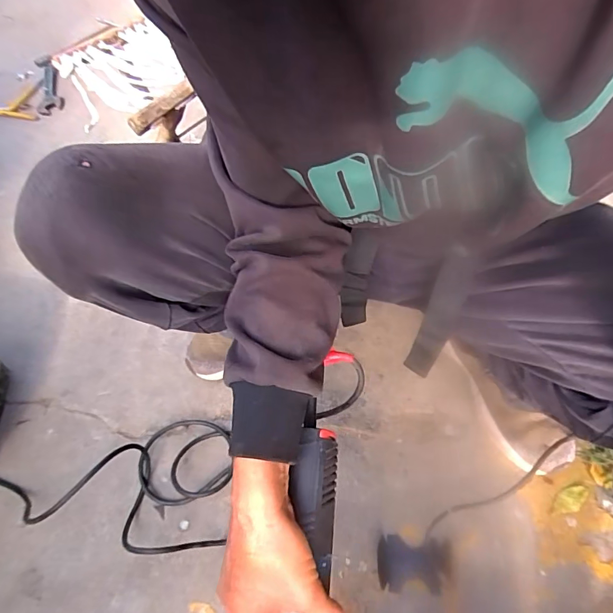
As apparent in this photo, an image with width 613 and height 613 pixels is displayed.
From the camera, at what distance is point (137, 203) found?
31.3 centimetres

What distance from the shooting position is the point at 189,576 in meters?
0.536

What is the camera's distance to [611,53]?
168 millimetres

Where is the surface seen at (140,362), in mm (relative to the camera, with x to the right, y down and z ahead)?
(-271, 91, 695)

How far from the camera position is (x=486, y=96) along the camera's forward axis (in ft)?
0.733

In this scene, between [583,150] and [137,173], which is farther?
[137,173]

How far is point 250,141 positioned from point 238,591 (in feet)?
1.075

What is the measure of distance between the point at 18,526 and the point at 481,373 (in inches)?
26.30

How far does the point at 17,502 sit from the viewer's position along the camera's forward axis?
0.597 metres

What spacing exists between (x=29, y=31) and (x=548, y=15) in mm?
1832

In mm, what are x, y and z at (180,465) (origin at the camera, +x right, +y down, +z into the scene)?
(-177, 224, 598)

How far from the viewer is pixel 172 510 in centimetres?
57.1

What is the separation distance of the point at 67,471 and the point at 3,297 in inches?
16.07

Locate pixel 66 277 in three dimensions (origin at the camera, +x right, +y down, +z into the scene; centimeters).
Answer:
(-18.5, -2.3, 32.7)

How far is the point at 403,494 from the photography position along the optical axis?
22.70 inches

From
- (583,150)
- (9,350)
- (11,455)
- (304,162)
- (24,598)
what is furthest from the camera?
(9,350)

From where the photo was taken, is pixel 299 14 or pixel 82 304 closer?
pixel 299 14

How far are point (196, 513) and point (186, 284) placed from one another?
366 mm

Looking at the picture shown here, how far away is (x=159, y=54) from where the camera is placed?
744 mm

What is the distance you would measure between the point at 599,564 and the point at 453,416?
0.746 ft

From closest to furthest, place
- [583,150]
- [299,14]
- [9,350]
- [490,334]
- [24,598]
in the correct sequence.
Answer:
[583,150] → [299,14] → [490,334] → [24,598] → [9,350]

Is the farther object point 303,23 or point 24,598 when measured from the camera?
point 24,598

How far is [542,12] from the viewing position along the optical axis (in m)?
0.182
